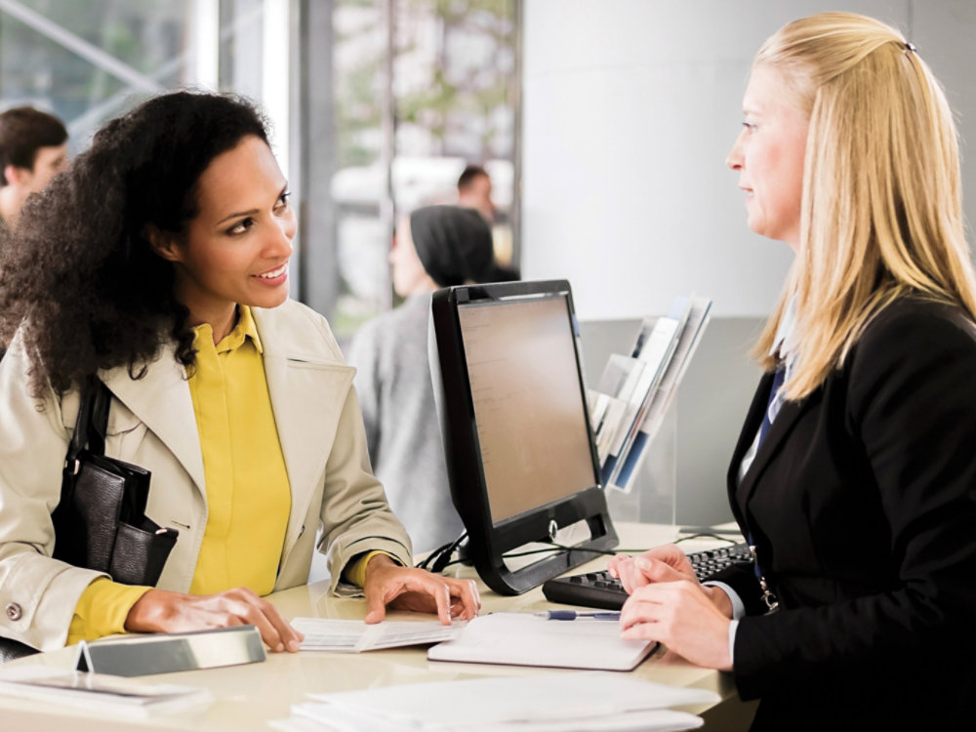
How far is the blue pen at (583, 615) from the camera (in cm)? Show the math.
Opposite edges: (537, 615), (620, 615)
Physical size across the view: about 9.0 cm
Size in pixels = 620 - 537 = 83 px
Focal length: about 2010 px
Depth = focal length * physical size / size in pixels = 2010 * 9.0 / 83 = 218.0 cm
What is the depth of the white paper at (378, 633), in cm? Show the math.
Opposite edges: (290, 624), (463, 627)
Physical size across the view: about 18.3 cm
Size in pixels = sqrt((463 - 290)^2 + (627 - 624)^2) = 173 px
Depth = focal length * physical size / size in pixels = 2010 * 18.3 / 173 = 212.6 cm
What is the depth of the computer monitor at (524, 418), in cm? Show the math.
Opposite edges: (488, 283), (544, 584)
Physical size across the view: about 36.7 cm
Size in pixels = sqrt((544 - 488)^2 + (584 - 283)^2) = 306 px
Depth = focal length * physical size / size in pixels = 2010 * 36.7 / 306 = 241.1 cm
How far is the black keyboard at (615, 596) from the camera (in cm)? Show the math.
Opposite edges: (547, 600), (753, 559)
Physical size across the view: about 23.9 cm
Size in pixels = sqrt((753 - 547)^2 + (600 - 559)^2) = 210 px
Depth = focal length * physical size / size in pixels = 2010 * 23.9 / 210 = 228.8 cm
